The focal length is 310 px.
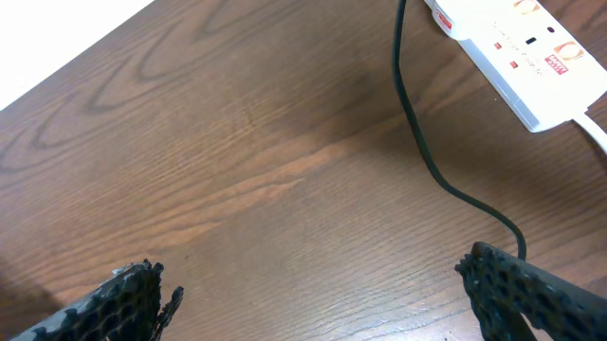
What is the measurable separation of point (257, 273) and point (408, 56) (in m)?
0.271

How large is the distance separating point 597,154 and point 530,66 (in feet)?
0.292

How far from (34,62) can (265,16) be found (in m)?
0.364

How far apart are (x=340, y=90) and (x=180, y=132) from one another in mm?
204

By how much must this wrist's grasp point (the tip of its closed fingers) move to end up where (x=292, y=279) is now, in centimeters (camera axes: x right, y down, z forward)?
(-0.8, 7.4, 20.8)

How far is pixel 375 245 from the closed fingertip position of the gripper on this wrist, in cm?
20.6

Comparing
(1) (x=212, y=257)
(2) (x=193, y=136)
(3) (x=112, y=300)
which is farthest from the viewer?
(2) (x=193, y=136)

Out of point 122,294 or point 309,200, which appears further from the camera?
point 309,200

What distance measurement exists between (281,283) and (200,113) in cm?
22.3

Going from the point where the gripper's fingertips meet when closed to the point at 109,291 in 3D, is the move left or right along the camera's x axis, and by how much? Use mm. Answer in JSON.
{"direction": "left", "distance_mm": 48}

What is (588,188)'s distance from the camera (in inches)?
9.65

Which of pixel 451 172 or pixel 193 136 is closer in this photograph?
pixel 451 172

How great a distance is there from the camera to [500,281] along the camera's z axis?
2.95 inches

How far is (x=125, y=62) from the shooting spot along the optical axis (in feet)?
1.444

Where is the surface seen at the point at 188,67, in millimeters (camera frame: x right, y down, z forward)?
(-147, -133, 402)

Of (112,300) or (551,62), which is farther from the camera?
(551,62)

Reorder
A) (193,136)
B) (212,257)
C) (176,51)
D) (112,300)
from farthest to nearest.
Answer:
(176,51) → (193,136) → (212,257) → (112,300)

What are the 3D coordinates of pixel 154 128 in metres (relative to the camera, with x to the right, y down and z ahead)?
(-0.190, -0.053, 0.398)

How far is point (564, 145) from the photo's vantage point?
0.256m

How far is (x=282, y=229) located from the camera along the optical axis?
317mm

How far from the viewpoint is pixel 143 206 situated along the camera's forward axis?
377 mm

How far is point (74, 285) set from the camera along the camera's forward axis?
38.4 centimetres

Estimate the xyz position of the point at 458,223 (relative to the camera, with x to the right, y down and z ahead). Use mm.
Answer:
(138, 47, 268)

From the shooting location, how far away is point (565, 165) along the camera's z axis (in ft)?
0.829

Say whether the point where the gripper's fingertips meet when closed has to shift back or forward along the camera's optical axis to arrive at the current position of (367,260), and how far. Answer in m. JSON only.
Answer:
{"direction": "forward", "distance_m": 0.190}

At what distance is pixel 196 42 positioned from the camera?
40.7 cm

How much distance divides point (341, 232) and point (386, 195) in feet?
0.182
